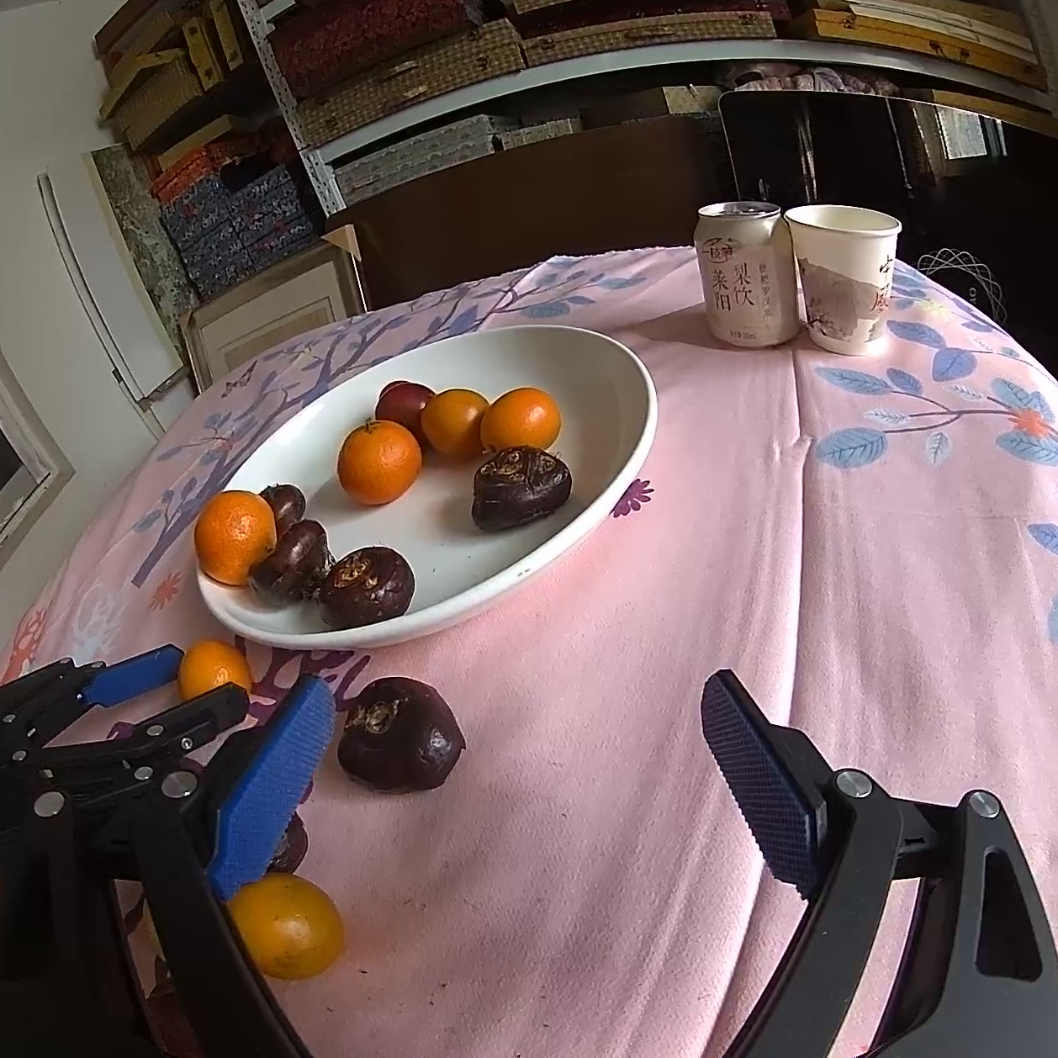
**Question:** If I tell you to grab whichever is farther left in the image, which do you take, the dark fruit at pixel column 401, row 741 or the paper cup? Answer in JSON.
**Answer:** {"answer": "the dark fruit"}

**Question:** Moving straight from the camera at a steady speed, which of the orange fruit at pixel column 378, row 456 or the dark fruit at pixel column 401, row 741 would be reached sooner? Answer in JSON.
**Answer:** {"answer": "the dark fruit"}

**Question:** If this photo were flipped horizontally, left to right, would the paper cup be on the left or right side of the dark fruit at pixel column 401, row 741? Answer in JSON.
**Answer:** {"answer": "left"}

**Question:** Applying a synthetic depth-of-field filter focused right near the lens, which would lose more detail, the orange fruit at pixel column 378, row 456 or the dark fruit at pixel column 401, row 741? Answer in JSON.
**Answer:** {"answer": "the orange fruit"}

